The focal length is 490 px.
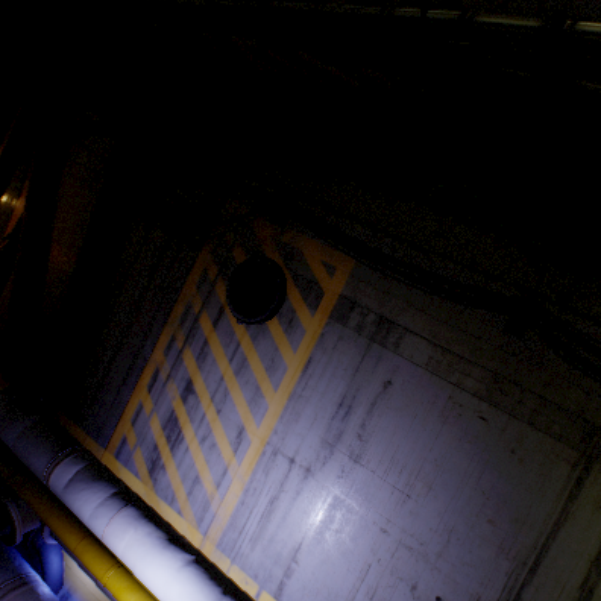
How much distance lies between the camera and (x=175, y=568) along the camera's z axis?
4.46m

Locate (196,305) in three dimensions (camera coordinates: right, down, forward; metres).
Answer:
(-1.28, 0.09, 6.40)

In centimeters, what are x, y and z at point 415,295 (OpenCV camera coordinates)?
(123, -4, 501)

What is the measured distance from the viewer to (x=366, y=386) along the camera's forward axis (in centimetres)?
510

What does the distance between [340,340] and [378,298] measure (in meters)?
0.63

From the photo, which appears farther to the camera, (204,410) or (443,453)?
(204,410)

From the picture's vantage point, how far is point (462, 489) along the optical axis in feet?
14.6

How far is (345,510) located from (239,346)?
225 centimetres

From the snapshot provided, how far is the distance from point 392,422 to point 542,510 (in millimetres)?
1590

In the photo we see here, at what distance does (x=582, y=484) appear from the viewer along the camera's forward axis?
13.0 feet

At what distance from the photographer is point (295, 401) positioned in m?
5.48

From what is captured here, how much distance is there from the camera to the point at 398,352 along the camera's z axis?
4.99m

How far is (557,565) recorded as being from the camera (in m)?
3.95

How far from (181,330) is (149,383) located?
2.70 ft

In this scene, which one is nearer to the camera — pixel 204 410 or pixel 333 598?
pixel 333 598

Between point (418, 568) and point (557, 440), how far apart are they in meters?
1.82

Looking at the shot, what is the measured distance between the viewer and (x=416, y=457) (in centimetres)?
471

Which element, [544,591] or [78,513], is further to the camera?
[78,513]

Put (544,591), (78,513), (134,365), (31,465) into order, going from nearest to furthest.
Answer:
1. (544,591)
2. (78,513)
3. (31,465)
4. (134,365)

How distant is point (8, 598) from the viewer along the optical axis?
548 centimetres

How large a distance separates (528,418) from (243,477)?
3.21 meters

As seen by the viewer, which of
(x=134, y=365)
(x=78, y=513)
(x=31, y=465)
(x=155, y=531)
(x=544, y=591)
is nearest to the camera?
(x=544, y=591)

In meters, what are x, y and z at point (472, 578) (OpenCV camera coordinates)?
(1.61, 2.59, 4.27)
